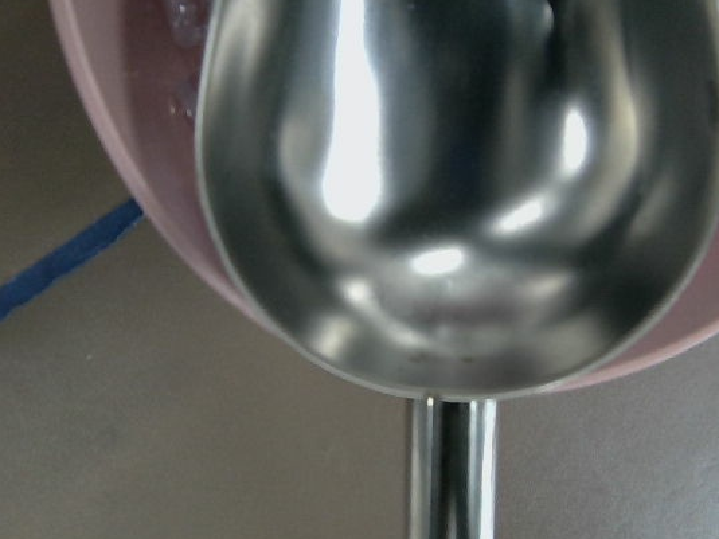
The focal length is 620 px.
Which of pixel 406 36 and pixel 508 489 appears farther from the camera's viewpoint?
pixel 508 489

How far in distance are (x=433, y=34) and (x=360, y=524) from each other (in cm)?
23.9

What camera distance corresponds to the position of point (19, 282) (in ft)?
0.750

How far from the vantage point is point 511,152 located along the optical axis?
0.414 feet

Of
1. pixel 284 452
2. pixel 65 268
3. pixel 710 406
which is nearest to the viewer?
pixel 65 268

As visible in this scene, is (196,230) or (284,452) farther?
(284,452)

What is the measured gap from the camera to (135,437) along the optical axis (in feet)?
0.852

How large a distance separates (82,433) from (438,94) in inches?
8.16

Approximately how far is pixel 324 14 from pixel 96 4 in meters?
0.044

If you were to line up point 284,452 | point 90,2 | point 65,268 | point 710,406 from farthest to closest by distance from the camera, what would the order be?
point 710,406
point 284,452
point 65,268
point 90,2

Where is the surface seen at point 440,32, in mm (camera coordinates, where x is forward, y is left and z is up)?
(126, -16, 48)

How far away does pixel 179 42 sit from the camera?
152 mm

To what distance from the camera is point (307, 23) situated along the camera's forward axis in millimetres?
127

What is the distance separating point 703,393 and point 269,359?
210 millimetres

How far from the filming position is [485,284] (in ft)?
0.411

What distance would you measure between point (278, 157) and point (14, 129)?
12.8 centimetres

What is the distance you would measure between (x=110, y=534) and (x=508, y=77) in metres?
0.256

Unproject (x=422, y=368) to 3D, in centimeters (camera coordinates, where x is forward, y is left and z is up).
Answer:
(12.1, -1.2, -1.9)

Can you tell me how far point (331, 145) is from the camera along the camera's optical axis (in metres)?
0.129

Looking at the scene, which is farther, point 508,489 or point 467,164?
point 508,489

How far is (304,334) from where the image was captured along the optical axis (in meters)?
0.126

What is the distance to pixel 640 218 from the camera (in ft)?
0.407

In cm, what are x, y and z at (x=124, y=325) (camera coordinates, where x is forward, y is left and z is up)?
(24.1, 8.9, -2.1)
